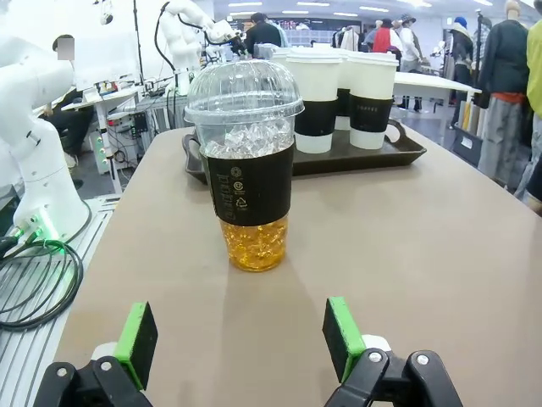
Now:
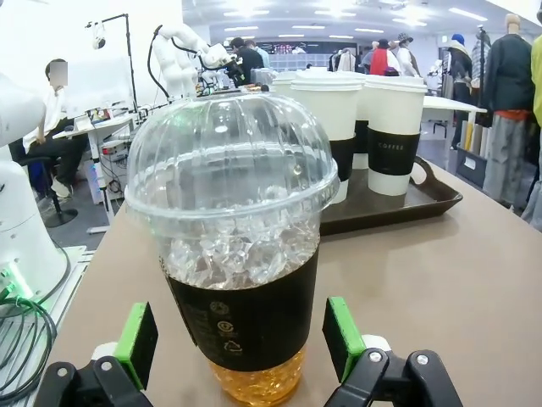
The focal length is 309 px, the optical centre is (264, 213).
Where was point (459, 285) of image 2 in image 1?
[425, 208]
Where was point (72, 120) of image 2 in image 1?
[80, 93]
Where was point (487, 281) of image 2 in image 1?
[448, 206]
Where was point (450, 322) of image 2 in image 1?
[416, 229]
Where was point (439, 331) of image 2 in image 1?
[407, 234]
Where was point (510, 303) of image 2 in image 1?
[465, 220]
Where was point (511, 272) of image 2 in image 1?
[469, 203]
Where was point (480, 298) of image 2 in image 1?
[441, 216]
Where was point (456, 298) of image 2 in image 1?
[422, 215]
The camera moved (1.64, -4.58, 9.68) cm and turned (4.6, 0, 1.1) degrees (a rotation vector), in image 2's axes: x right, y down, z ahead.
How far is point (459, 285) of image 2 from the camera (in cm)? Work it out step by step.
Same point in image 1: (425, 208)
Lens distortion: too large to triangulate
Depth: about 22.7 cm
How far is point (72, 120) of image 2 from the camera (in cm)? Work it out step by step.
Same point in image 1: (80, 93)
Lens distortion: too large to triangulate
Depth: about 234.9 cm
